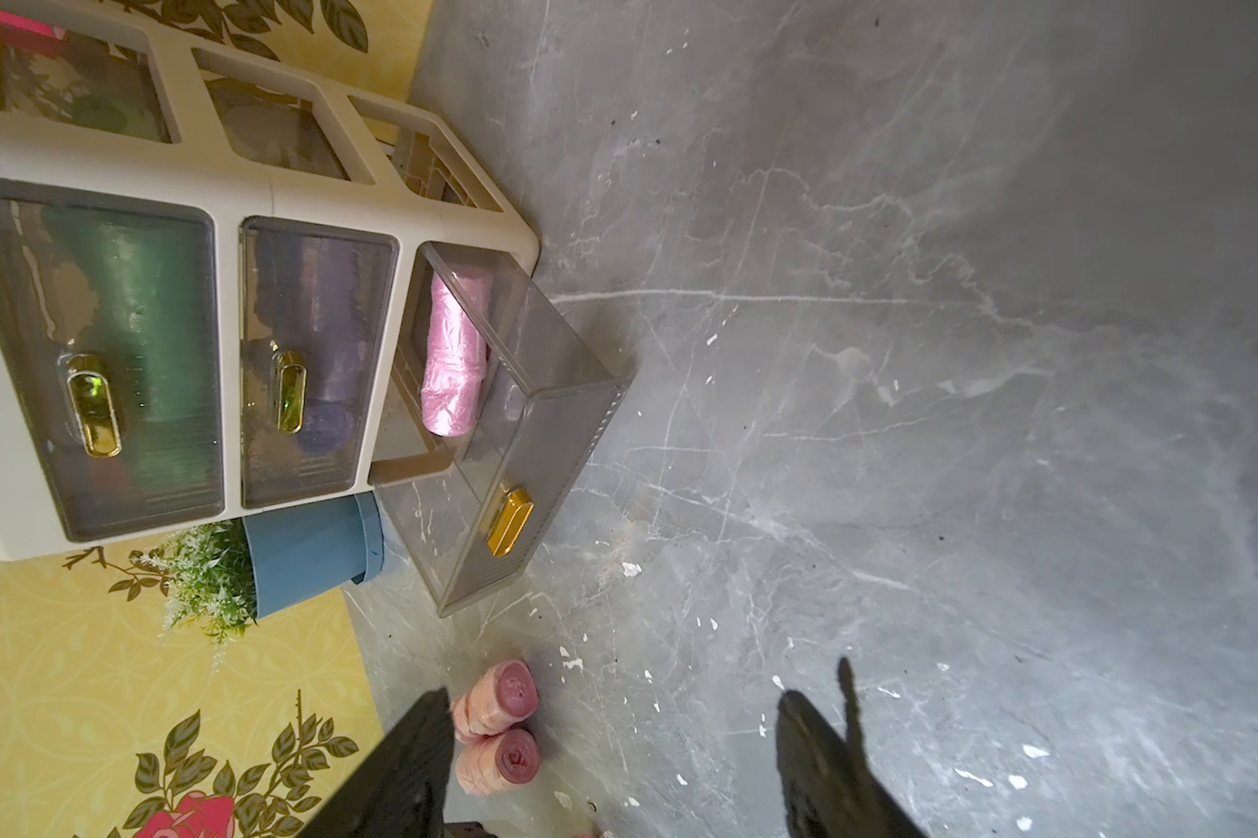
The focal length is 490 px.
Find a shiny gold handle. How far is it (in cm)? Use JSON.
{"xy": [89, 389], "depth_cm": 21.0}
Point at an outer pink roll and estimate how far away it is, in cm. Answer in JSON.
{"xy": [452, 379], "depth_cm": 32.5}
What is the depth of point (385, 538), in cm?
58.3
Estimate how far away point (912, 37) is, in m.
0.162
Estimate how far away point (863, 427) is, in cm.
18.8
